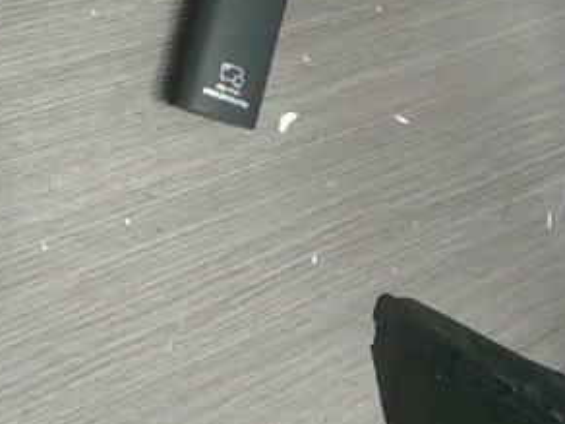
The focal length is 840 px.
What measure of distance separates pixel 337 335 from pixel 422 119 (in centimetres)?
10.8

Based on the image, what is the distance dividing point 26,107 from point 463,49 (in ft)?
0.720

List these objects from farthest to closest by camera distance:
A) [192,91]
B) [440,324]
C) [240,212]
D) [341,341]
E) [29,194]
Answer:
[341,341] → [240,212] → [192,91] → [29,194] → [440,324]

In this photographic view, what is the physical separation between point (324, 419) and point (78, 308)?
0.460ft

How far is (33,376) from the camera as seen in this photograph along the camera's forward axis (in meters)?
0.300

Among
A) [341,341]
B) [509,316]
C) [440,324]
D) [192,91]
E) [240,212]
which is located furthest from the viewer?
[509,316]

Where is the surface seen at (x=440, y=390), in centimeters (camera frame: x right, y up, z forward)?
(2.1, -2.5, 12.3)

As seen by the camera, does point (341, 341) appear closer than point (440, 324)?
No

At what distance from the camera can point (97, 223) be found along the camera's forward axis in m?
0.308

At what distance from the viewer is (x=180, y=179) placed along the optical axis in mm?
327

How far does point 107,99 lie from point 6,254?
0.222 feet

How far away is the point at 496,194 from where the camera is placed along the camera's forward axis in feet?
1.452

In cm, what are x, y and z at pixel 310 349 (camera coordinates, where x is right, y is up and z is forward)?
(1.1, -6.1, 38.2)

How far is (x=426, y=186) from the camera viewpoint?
41.1 cm

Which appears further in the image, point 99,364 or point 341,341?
point 341,341

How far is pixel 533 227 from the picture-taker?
18.23 inches

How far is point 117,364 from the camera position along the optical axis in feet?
1.055

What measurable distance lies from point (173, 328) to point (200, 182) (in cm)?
5.9

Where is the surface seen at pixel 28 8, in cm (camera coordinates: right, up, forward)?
(-8.8, 7.0, 27.9)

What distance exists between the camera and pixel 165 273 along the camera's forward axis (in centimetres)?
33.0

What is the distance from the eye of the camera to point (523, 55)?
0.439 meters

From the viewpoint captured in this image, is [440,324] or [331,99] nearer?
[440,324]

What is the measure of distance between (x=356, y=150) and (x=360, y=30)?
0.052 metres
